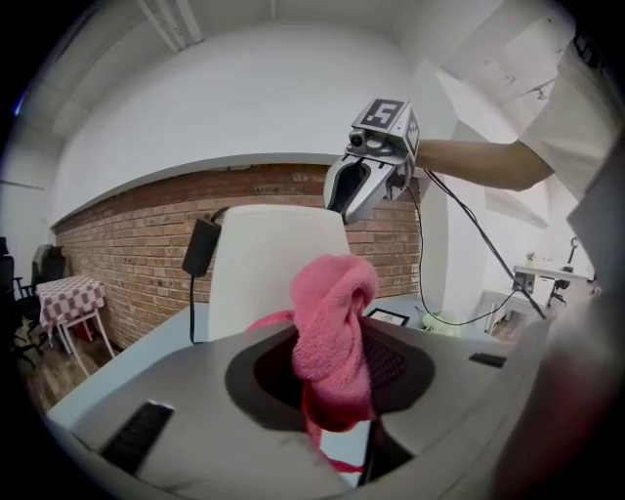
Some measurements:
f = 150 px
Operator: what depth is the spot at column 401, row 178 at
a) 19 cm
b) 37 cm
Robot: a
Operator: Need depth of the spot at column 225, row 150 from the camera.
a) 16 cm
b) 27 cm
c) 9 cm
d) 47 cm
Robot: d
Operator: Depth of the spot at column 328, row 192 from the viewer?
a) 137 cm
b) 21 cm
c) 73 cm
d) 39 cm
Robot: b
Operator: Depth comparison between the spot at column 344, row 216 and the spot at column 270, row 120: which is farther?
a) the spot at column 344, row 216
b) the spot at column 270, row 120
Robot: b
